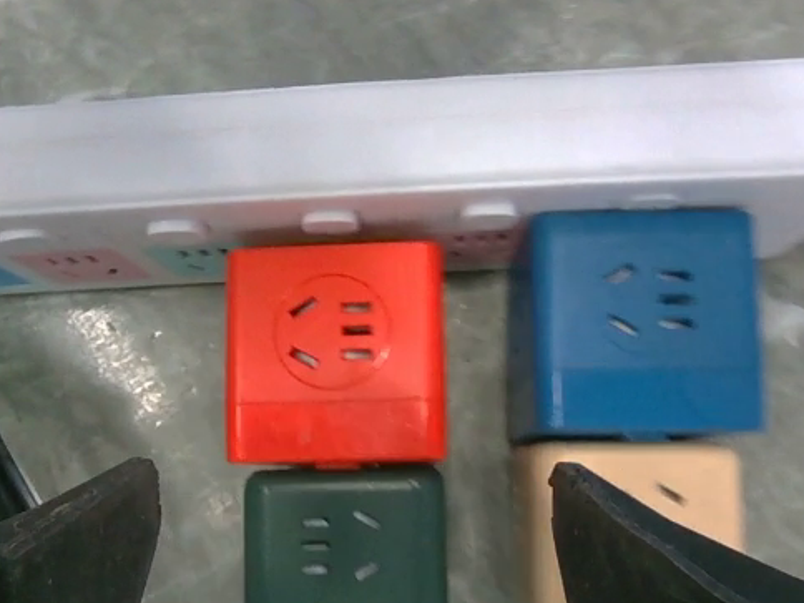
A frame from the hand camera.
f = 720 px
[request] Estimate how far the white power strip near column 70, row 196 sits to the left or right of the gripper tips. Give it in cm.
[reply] left: 7.2 cm
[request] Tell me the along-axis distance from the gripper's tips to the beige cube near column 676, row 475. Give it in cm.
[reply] ~2.4 cm
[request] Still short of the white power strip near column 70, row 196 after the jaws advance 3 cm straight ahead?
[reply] yes
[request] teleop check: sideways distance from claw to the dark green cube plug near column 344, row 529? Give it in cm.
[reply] left: 0.4 cm
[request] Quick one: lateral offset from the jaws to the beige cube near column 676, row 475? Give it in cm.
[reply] right: 8.5 cm
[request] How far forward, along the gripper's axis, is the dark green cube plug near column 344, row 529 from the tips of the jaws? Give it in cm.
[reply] ~1.5 cm
